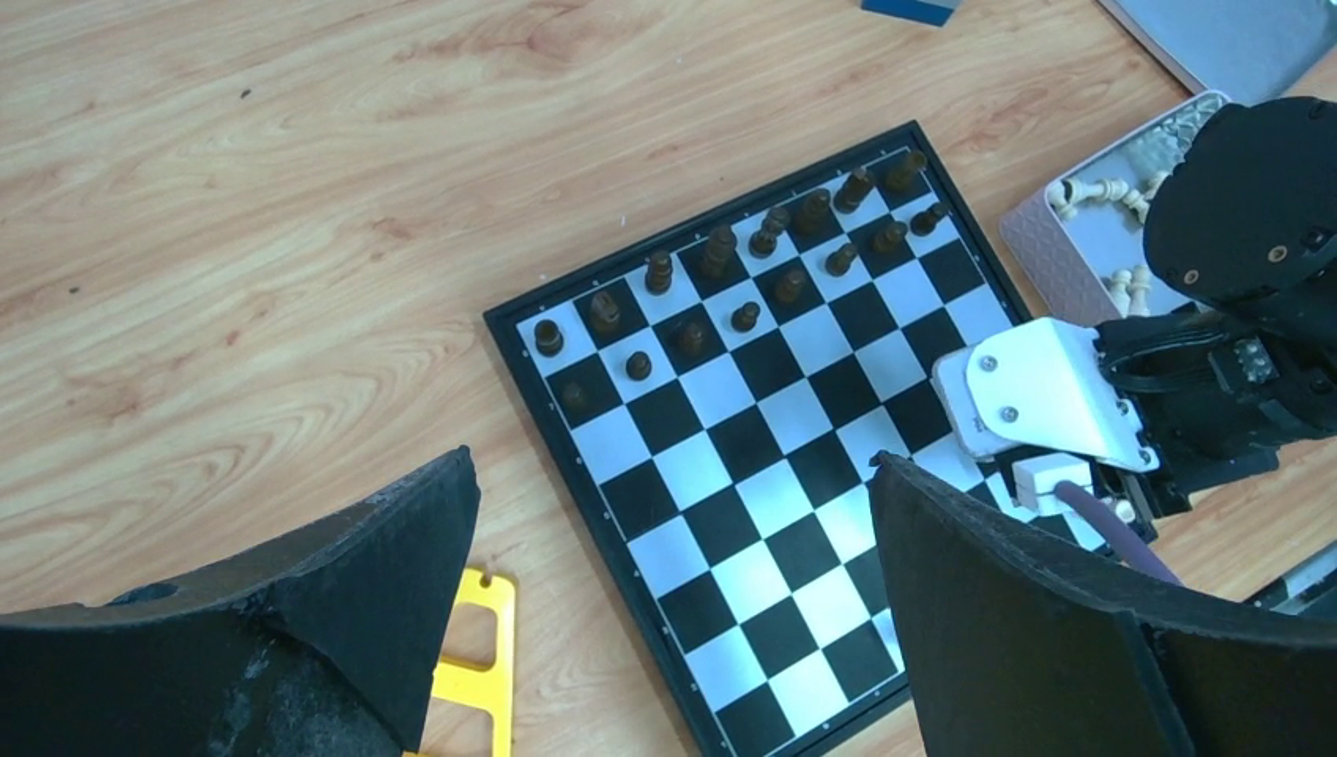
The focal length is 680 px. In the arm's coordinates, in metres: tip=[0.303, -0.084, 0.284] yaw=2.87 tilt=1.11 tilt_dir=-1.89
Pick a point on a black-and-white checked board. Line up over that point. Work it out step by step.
Black-and-white checked board: at (711, 453)
Where the gripper would land: (638, 507)
Offset right in the picture ≈ 0.043 m
Offset up in the picture ≈ 0.032 m
Picture right, in the arm's axes = (cos(yaw), sin(yaw)) = (cos(2.87), sin(2.87)) = (-0.963, 0.268)
Picture up, in the arm's axes = (-sin(yaw), cos(yaw)) = (-0.268, -0.963)
Move = offset right × picture right + offset up × picture up = 0.043 × (-0.963, 0.268) + 0.032 × (-0.268, -0.963) = (-0.050, -0.019) m
New position = tip + move = (0.303, -0.084) + (-0.050, -0.019) = (0.253, -0.103) m
Distance to move = √((-0.050)² + (-0.019)²) = 0.053 m
Already lined up (within 0.02 m)? 0.053 ≥ 0.02, so no
